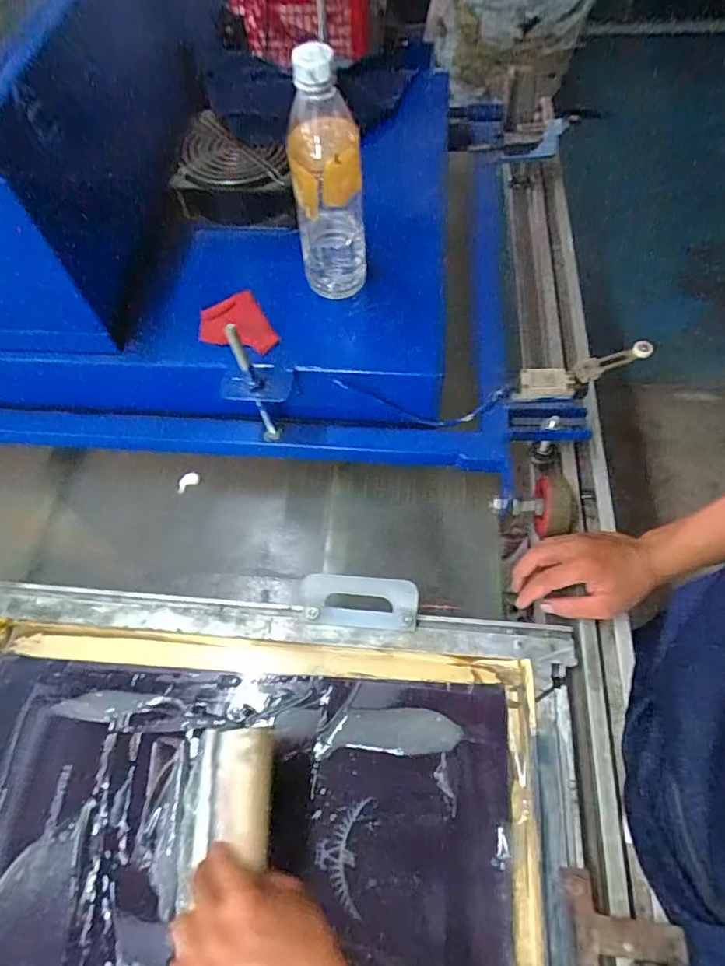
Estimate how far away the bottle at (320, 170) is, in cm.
47.1
